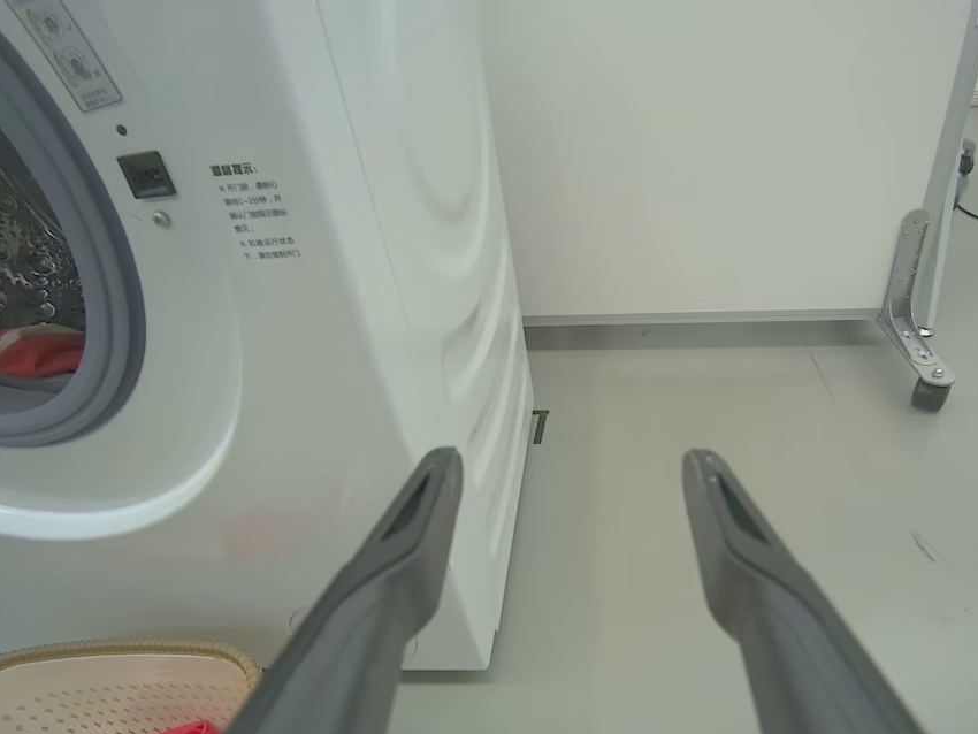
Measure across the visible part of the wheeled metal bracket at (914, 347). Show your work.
Real size ≈ 24.8 cm
Edge pixels: (898, 235), (924, 408)
Size in the image = √((924 − 898)² + (408 − 235)²) = 175 px
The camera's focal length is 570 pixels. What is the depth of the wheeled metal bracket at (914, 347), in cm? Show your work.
Distance from the camera = focal length × real size / size in the image = 570 × 24.8 / 175 = 80.8 cm
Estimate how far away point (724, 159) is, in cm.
75.0
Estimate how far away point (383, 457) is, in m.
0.344
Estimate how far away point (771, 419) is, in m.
0.786
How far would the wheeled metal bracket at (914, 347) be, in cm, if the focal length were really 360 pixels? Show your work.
Distance from the camera = focal length × real size / size in the image = 360 × 24.8 / 175 = 51.0 cm
